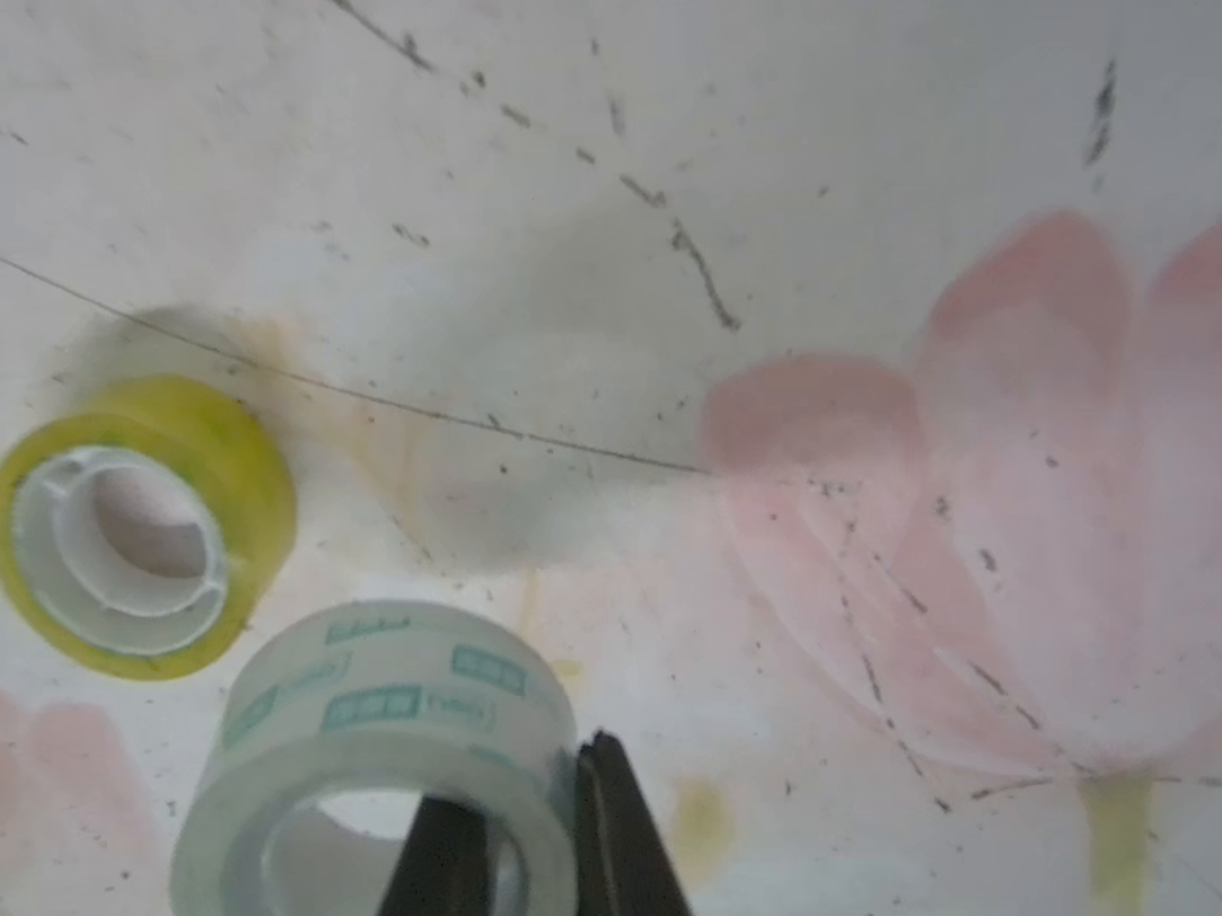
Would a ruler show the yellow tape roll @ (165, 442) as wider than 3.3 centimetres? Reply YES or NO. YES
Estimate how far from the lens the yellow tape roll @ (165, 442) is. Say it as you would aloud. Twelve centimetres
